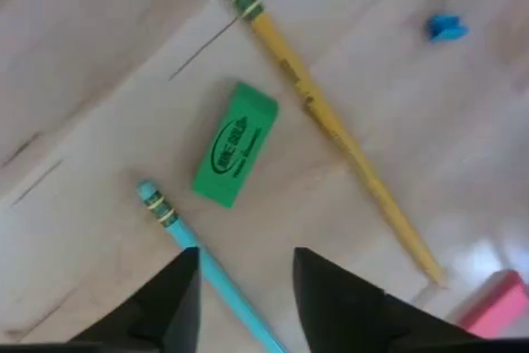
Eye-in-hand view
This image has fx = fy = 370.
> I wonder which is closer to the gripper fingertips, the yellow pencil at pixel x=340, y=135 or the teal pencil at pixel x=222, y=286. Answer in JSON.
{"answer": "teal pencil"}
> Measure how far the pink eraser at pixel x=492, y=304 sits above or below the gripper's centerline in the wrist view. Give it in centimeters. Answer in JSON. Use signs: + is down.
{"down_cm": 7.1}
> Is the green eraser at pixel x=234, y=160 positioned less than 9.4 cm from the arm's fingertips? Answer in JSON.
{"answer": true}
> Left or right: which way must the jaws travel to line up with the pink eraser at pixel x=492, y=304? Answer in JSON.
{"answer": "right"}
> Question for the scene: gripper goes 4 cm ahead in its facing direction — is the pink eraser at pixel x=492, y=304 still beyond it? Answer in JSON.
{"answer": true}
